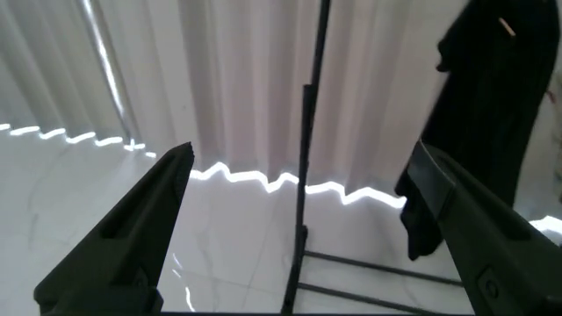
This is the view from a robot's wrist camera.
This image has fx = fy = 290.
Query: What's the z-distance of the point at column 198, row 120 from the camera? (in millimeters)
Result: approx. 1330 millimeters
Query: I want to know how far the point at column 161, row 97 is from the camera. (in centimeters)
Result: approx. 129 centimeters
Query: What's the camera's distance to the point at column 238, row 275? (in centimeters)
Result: approx. 106 centimeters
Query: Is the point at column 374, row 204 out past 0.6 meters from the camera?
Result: yes
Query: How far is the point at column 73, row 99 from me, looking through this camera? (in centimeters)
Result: approx. 143 centimeters
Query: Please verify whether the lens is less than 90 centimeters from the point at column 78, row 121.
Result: no
